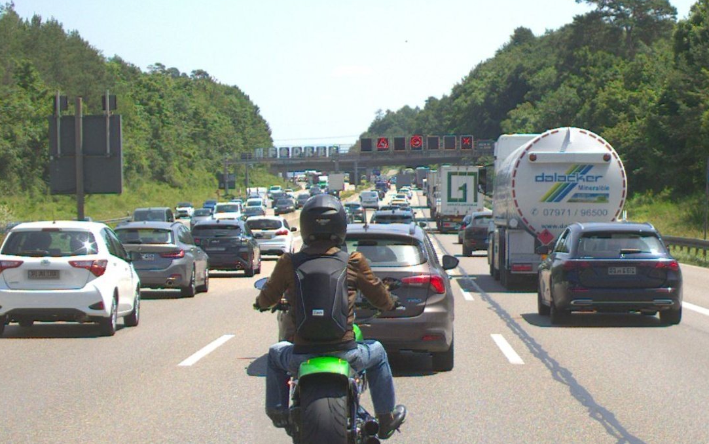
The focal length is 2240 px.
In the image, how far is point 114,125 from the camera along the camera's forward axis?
56.8 metres

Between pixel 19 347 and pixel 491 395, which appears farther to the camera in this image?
pixel 19 347

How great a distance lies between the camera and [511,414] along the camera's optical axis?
17.5m

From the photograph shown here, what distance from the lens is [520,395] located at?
19317mm

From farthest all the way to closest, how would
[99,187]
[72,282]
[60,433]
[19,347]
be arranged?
[99,187]
[72,282]
[19,347]
[60,433]

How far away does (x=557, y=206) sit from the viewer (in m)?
45.6

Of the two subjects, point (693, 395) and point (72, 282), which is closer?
point (693, 395)

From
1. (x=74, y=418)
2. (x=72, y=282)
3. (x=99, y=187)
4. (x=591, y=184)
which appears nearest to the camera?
(x=74, y=418)

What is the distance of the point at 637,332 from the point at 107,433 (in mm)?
14416

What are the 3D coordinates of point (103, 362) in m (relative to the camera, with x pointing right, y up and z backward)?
(-2.64, -1.46, -23.60)

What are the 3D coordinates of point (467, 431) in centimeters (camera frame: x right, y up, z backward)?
(81, -150, -1618)

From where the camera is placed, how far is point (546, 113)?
45732mm

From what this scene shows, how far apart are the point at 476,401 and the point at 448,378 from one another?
280 cm

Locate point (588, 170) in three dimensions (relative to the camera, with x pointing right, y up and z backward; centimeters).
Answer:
(477, 104, -4553)

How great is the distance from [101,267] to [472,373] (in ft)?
26.5

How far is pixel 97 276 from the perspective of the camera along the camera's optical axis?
28599 millimetres

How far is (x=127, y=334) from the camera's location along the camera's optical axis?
28.8 metres

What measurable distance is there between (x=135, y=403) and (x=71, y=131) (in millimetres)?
38879

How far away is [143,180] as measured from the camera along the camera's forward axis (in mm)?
56808

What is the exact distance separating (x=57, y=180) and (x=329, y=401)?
46097 mm

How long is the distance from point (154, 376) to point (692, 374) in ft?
17.1

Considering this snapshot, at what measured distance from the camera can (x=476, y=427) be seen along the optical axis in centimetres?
1645

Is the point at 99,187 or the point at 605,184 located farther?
the point at 99,187
